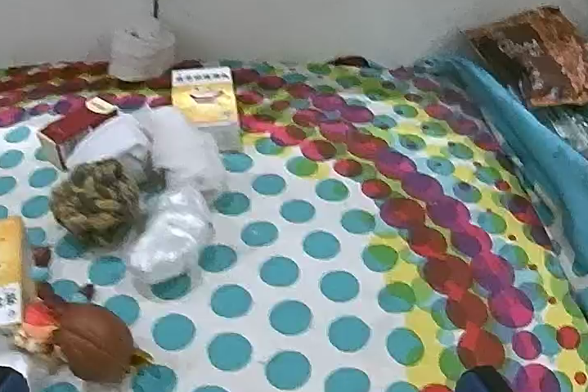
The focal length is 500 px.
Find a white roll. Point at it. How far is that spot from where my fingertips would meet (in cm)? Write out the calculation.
Where the fingertips would meet: at (246, 362), depth ≈ 12.9 cm
White roll: at (142, 50), depth ≈ 44.2 cm
Forward = object depth − fingertip depth = 44.2 − 12.9 = 31.3 cm
Right of the fingertips ≈ -9.3 cm
Down from the fingertips ≈ -19.8 cm
Straight-line distance = √(forward² + right² + down²) = √(31.3² + (-9.3)² + (-19.8)²) = 38.2 cm
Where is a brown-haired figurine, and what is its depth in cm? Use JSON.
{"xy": [89, 336], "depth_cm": 23.2}
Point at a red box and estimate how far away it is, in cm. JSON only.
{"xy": [73, 136], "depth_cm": 36.8}
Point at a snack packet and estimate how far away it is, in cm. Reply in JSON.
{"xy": [543, 58], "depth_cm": 39.1}
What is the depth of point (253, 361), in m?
0.268
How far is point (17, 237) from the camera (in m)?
0.290
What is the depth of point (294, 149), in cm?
39.8
